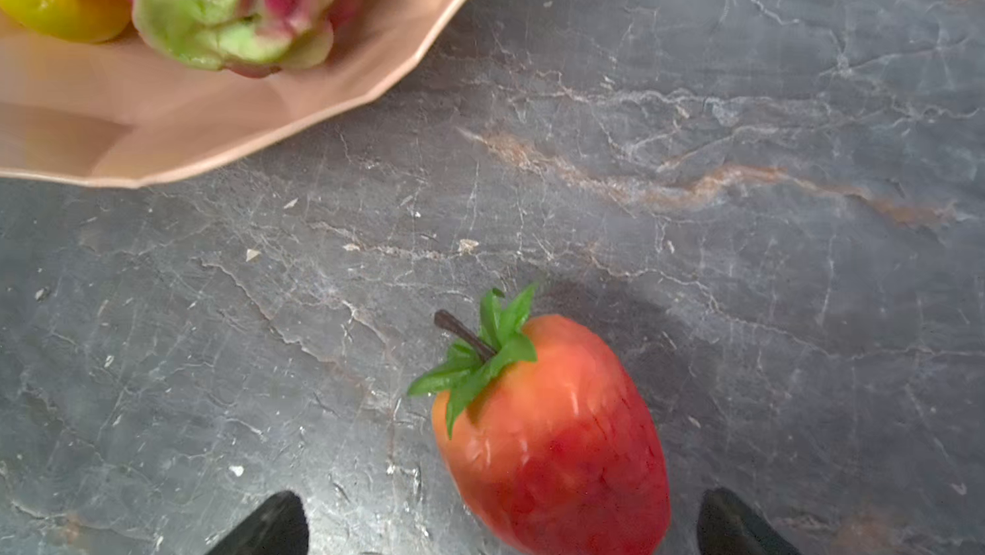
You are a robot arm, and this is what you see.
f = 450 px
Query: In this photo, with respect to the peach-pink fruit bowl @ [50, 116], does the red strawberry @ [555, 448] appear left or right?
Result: right
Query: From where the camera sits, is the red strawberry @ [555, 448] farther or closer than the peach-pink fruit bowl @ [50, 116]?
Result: closer
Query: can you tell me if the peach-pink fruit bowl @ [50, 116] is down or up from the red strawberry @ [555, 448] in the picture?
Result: up
